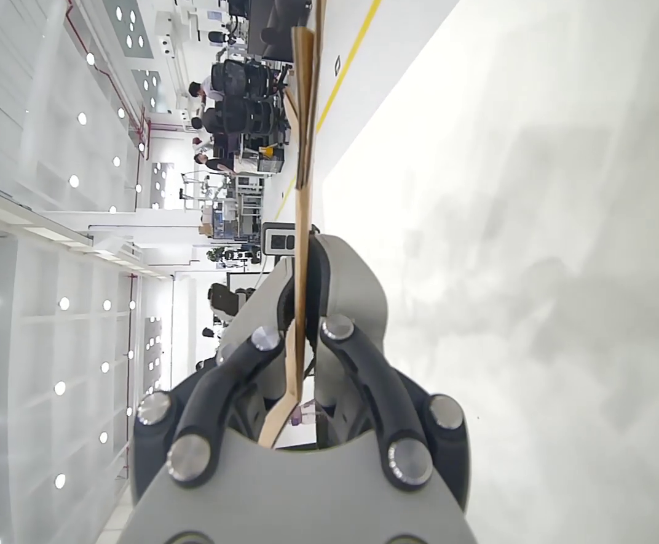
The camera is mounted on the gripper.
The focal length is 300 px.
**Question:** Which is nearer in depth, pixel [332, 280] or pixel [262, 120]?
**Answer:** pixel [332, 280]

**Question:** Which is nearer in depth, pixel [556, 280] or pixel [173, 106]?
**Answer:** pixel [556, 280]

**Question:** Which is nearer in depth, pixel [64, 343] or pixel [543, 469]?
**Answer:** pixel [543, 469]

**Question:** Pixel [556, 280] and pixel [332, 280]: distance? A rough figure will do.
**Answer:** ~0.2 metres

